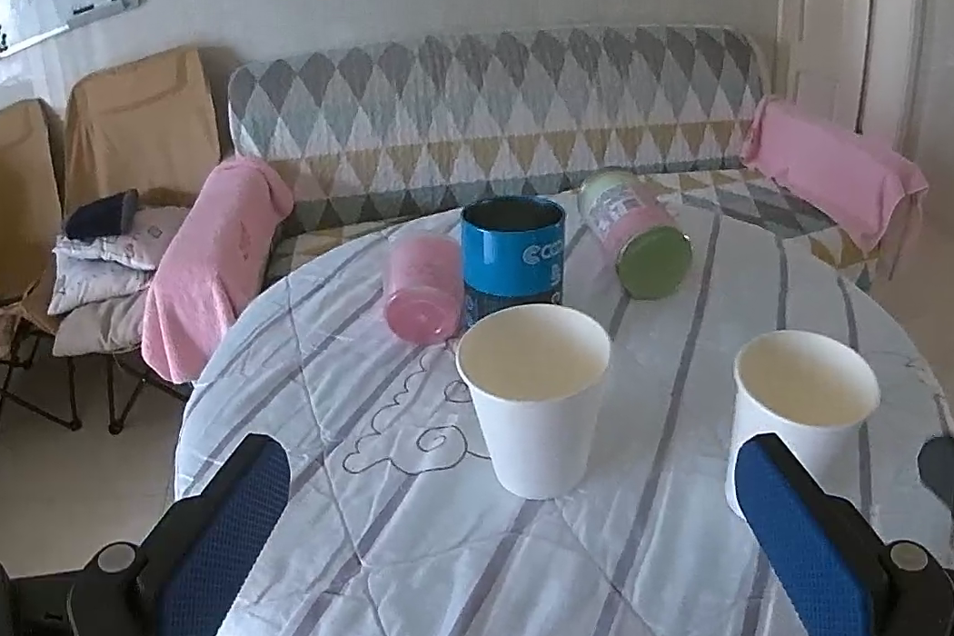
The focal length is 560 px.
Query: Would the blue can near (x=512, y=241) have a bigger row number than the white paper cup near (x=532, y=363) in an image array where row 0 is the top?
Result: no
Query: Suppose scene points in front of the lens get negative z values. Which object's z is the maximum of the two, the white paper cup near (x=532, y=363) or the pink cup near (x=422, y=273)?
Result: the white paper cup
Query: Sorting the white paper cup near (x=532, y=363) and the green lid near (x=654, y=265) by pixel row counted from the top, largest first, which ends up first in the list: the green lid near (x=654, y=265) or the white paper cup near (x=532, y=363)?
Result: the white paper cup
